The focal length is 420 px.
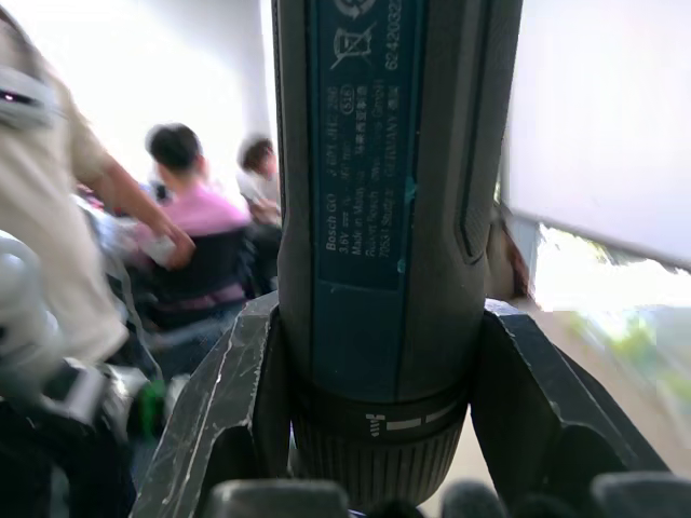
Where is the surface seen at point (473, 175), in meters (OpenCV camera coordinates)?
(0.018, -0.012, 0.061)

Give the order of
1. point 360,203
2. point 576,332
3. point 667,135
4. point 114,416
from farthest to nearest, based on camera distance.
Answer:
point 667,135 > point 576,332 > point 114,416 > point 360,203

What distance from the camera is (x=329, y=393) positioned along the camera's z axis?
0.245 feet

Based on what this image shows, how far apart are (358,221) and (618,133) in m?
0.991

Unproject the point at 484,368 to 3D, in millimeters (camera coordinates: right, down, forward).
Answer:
(25, 20, 77)

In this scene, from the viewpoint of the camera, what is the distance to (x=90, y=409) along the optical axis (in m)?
0.318

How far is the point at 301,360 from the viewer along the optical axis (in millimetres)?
75

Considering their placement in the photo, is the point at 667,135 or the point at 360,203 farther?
the point at 667,135

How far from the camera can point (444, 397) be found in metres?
0.074

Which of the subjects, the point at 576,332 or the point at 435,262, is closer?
the point at 435,262

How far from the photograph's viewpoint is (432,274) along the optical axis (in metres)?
0.064

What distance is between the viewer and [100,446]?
32.7 centimetres

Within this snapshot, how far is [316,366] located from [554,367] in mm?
38

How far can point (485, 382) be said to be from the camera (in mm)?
77

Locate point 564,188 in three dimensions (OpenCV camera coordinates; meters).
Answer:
(0.519, -0.166, 0.997)

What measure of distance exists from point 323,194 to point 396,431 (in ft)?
0.143

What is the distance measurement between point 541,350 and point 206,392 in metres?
0.052

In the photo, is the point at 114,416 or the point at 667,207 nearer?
the point at 114,416

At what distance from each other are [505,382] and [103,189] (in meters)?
1.021

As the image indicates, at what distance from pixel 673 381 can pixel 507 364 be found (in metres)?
0.527

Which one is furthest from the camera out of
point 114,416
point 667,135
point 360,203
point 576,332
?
point 667,135

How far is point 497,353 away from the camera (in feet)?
0.239

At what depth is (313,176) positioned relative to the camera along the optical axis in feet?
0.201
